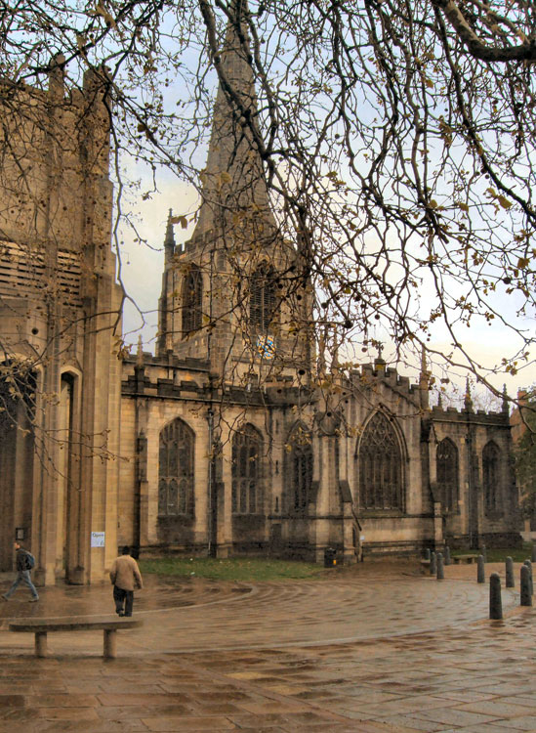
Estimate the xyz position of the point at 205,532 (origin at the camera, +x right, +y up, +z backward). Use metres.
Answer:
(-2.77, -7.33, -36.22)

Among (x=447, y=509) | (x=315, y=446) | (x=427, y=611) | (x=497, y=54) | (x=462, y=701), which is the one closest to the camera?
(x=497, y=54)

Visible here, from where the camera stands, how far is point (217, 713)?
680 centimetres

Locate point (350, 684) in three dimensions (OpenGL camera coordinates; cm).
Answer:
(85, -327, -841)

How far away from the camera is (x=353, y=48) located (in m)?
6.79

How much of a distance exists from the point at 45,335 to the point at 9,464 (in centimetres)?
415

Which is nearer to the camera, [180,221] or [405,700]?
[180,221]

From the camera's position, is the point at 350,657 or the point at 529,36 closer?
the point at 529,36

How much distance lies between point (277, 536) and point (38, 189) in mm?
19939

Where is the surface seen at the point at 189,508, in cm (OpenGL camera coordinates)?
(-347, -630, -3628)

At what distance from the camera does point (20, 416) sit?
24.4 metres

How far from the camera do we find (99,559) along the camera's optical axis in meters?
23.9

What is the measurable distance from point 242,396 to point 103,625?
2975cm

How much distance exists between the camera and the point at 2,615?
15.8 metres

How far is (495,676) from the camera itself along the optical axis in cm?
898

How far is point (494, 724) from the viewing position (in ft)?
21.7

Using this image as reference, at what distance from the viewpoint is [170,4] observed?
7.64m

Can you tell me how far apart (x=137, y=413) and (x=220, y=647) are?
24.2 meters

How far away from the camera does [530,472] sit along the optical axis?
4756 cm

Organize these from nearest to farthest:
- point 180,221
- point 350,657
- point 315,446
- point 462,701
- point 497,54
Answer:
point 497,54 → point 180,221 → point 462,701 → point 350,657 → point 315,446

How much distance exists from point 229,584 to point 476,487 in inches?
1000

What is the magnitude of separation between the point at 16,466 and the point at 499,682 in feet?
59.4

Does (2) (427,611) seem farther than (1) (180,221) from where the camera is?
Yes
